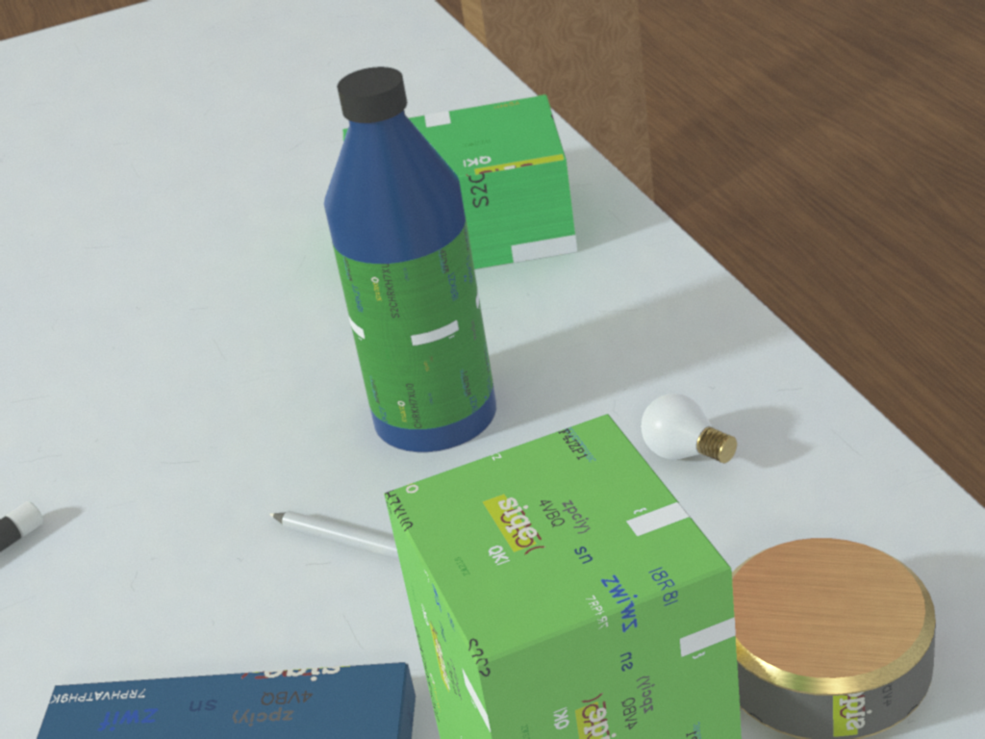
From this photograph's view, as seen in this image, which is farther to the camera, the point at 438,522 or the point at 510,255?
the point at 510,255

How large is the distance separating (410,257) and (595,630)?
352 mm

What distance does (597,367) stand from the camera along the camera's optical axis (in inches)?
31.90

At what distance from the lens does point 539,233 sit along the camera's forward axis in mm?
894

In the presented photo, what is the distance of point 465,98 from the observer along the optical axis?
109.1 centimetres

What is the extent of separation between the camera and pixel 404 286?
713 mm

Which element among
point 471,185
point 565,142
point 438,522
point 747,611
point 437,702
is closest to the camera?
point 438,522

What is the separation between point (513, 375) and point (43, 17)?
2.52 meters

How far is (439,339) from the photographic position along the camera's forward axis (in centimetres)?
73.4

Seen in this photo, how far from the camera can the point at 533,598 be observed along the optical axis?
0.39 m

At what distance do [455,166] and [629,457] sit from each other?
1.566ft

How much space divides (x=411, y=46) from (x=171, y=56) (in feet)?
0.65

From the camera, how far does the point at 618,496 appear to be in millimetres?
411

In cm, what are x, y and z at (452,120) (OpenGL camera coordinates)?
(-2.4, 15.0, -92.4)

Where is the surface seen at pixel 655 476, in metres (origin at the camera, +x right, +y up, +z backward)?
(0.044, -0.029, -0.416)

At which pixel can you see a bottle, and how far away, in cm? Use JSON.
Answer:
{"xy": [407, 273], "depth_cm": 70.9}

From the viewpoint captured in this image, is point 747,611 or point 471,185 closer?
point 747,611

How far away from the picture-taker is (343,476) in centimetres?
76.4
